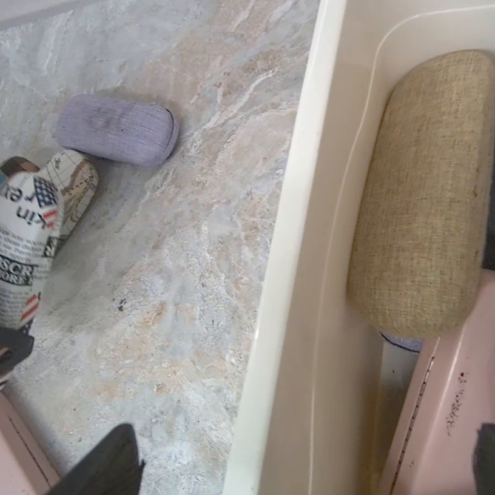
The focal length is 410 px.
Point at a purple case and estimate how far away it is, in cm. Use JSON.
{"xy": [116, 134], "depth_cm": 42.1}
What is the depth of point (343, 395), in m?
0.206
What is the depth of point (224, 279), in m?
0.365
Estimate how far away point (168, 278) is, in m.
0.385
